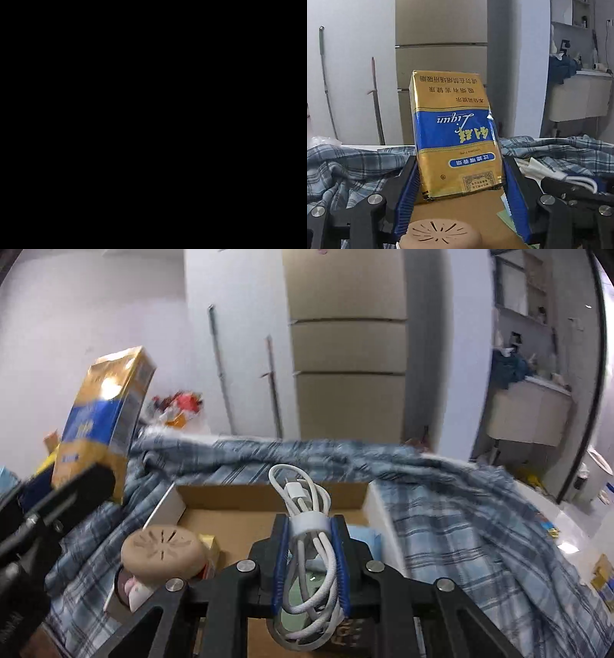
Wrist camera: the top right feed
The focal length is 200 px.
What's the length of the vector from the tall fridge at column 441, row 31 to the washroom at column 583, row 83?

about 1.190 m

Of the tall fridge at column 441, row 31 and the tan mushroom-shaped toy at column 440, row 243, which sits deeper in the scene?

the tall fridge

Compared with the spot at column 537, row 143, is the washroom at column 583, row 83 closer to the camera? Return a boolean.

false

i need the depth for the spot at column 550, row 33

about 1.253 m

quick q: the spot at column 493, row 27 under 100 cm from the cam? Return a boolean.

false

